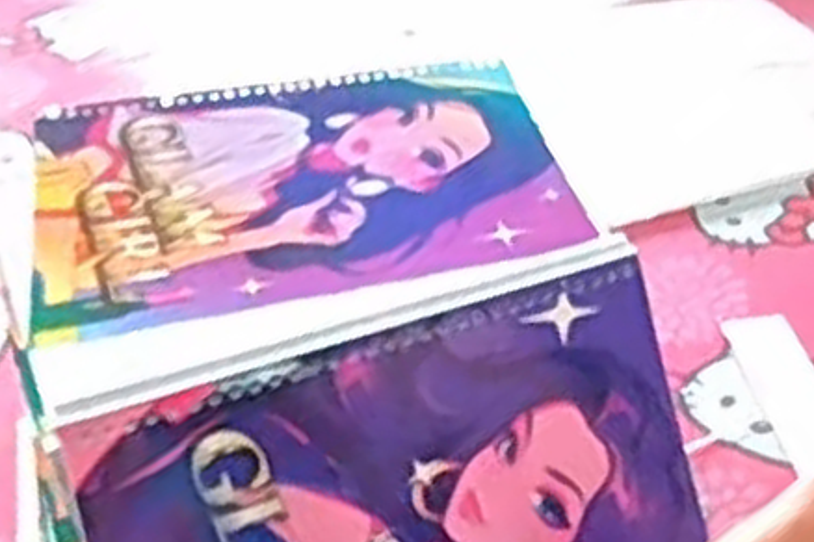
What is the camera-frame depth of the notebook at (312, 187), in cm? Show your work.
Edge pixels: (33, 237), (545, 141)
Physical size parallel to the image plane: about 20.2 cm
Size in pixels = sqrt((545 - 33)^2 + (237 - 141)^2) = 521 px
Focal length: about 1350 px
Depth = focal length * physical size / size in pixels = 1350 * 20.2 / 521 = 52.3 cm
